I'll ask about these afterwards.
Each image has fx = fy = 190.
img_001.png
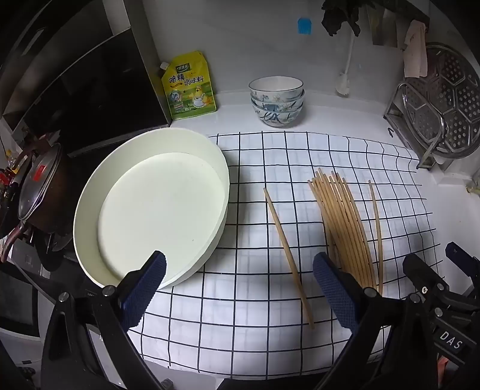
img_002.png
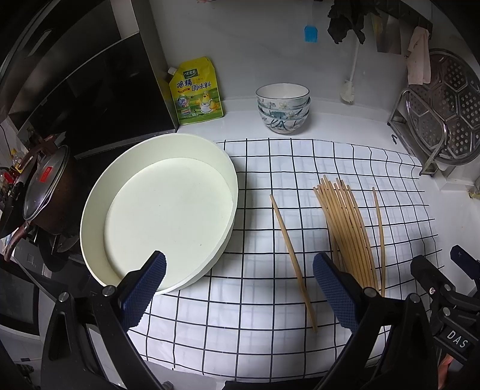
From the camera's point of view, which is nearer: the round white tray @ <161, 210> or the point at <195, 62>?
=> the round white tray @ <161, 210>
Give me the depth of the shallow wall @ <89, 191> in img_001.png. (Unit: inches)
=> about 10.7 in
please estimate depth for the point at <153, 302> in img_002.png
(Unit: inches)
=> about 9.3 in
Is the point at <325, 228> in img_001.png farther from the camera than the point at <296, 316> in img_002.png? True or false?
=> true
